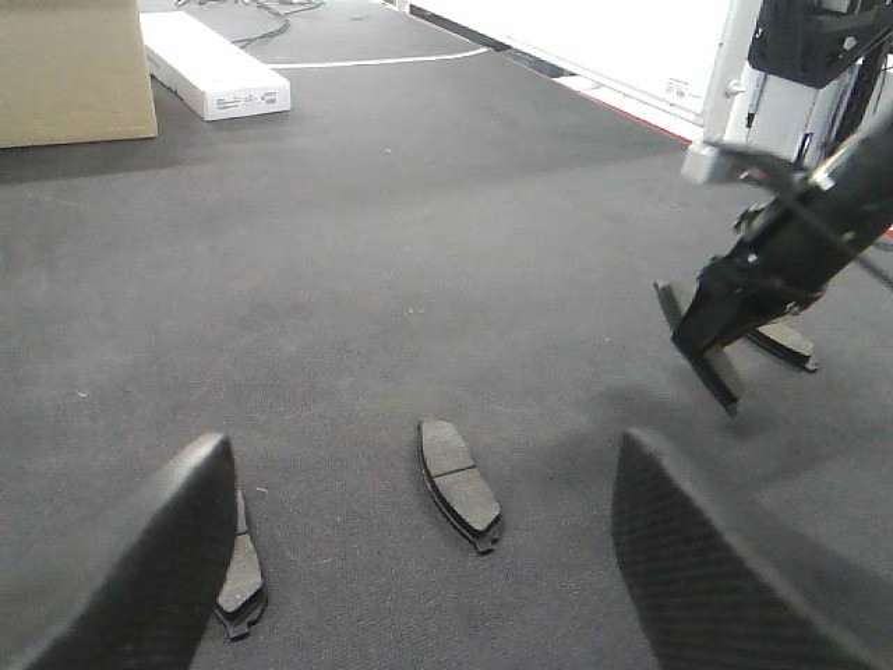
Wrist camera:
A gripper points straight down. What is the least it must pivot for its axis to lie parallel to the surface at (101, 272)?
approximately 90 deg
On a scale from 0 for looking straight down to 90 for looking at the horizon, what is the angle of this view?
approximately 55 deg
